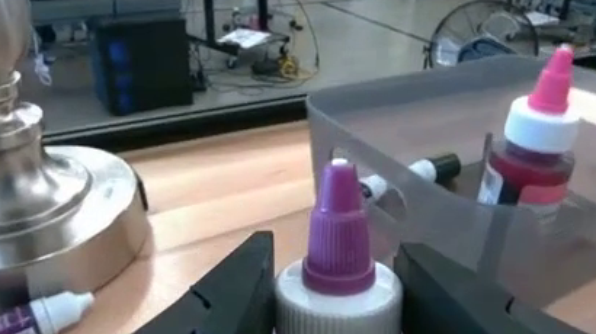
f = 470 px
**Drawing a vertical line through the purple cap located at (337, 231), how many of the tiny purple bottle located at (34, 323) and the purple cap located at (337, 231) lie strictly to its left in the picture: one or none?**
one

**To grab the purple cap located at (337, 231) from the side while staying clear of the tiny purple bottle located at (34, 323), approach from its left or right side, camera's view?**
right

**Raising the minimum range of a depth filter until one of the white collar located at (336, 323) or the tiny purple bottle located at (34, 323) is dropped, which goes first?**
the white collar

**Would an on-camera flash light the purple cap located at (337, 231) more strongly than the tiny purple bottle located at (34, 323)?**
yes

